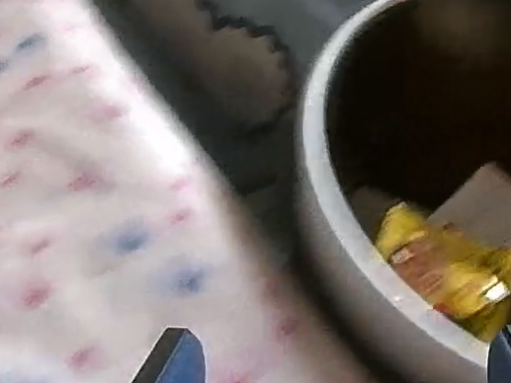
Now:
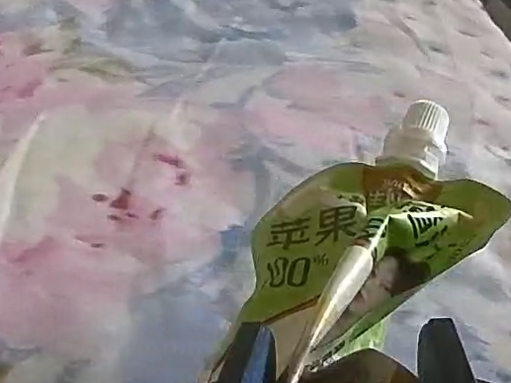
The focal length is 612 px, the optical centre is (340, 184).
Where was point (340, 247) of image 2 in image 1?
out of view
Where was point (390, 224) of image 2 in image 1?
out of view
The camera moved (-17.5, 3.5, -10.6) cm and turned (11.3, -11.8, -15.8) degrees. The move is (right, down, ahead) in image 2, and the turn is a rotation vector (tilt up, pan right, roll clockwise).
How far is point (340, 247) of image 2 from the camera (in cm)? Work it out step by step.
Same point in image 1: out of view, so can't triangulate
Depth by eye ≈ 14.3 cm
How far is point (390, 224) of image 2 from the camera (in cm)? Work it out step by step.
Same point in image 1: out of view, so can't triangulate
Depth by eye ≈ 15.1 cm
